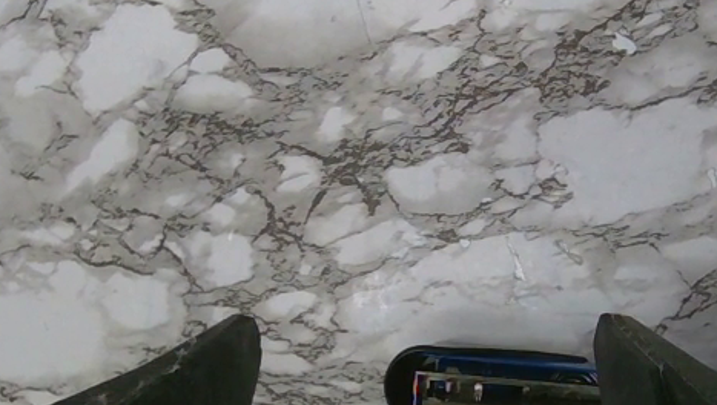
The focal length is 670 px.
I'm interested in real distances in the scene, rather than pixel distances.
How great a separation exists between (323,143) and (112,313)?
115 millimetres

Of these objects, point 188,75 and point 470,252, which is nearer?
point 470,252

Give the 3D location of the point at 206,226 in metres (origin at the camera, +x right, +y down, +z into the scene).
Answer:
(-0.060, 0.010, 0.280)

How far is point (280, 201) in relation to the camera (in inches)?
10.63

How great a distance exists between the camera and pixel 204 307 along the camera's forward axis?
277 millimetres

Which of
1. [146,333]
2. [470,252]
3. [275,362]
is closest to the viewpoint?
[470,252]

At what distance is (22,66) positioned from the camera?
12.59 inches

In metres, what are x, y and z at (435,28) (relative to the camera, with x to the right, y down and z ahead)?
(0.030, -0.066, 0.255)

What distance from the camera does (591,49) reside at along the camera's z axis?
23.3 centimetres

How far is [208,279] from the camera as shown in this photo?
0.278m

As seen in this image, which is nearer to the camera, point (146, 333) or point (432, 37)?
point (432, 37)

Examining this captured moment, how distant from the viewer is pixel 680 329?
0.697 feet

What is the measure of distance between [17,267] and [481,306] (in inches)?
8.02

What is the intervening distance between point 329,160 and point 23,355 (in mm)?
160

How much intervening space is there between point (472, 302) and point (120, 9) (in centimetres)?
19.5

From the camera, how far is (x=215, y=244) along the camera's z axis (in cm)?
27.8

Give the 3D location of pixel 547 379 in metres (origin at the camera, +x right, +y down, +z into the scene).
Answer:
(0.060, 0.056, 0.203)

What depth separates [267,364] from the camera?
0.868 feet

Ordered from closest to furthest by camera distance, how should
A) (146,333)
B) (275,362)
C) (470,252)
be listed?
(470,252) < (275,362) < (146,333)

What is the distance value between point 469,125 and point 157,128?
13.1 cm

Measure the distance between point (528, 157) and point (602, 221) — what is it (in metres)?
0.035

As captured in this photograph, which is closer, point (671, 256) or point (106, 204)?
point (671, 256)

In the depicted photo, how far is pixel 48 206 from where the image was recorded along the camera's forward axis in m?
0.308
